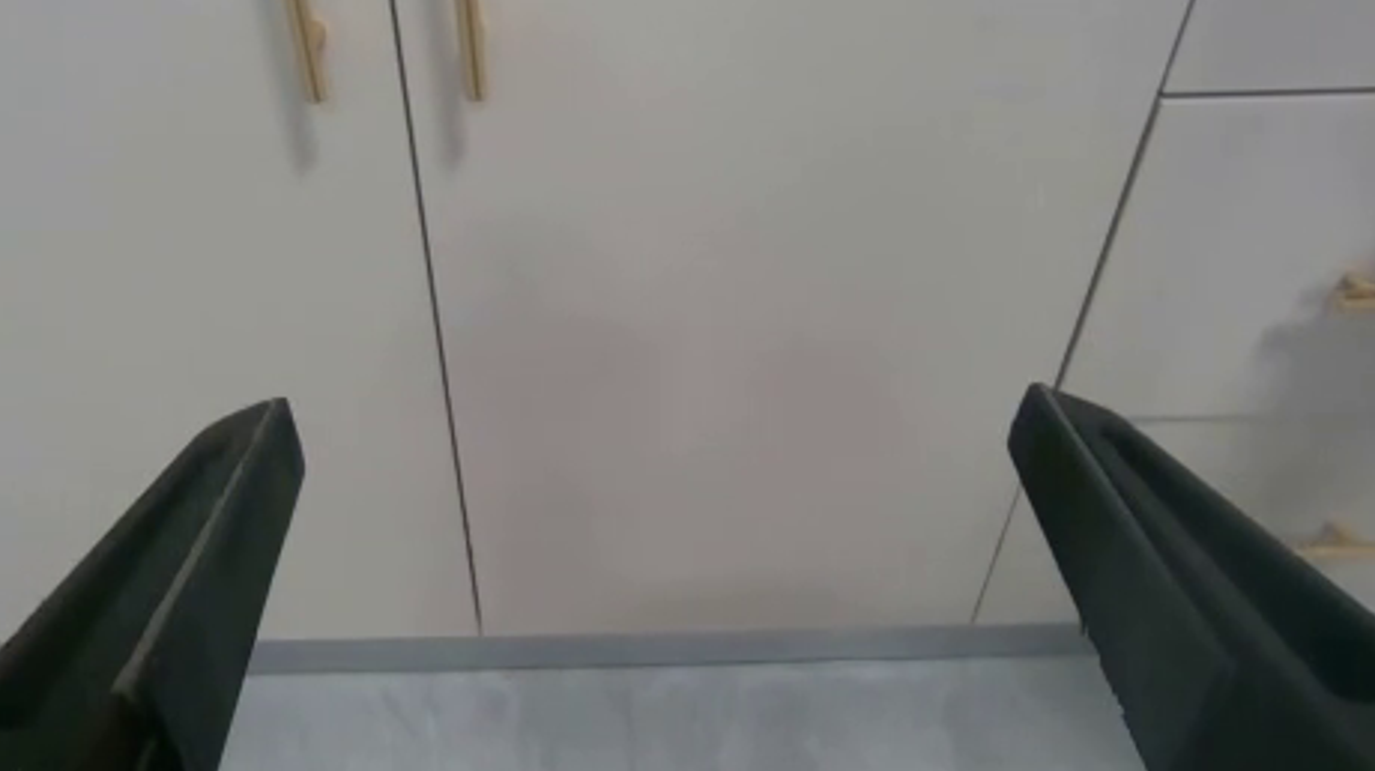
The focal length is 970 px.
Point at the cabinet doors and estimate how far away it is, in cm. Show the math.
Location: (772, 276)
Opposite edges: (437, 276), (1086, 276)
Span in the image = 1086 - 437 = 649 px
Actual span ≈ 38.4 cm
Depth = focal length · actual span / span in the image = 970 · 38.4 / 649 = 57.4 cm
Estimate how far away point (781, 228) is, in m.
0.549
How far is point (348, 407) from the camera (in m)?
0.622
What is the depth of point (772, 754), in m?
0.801
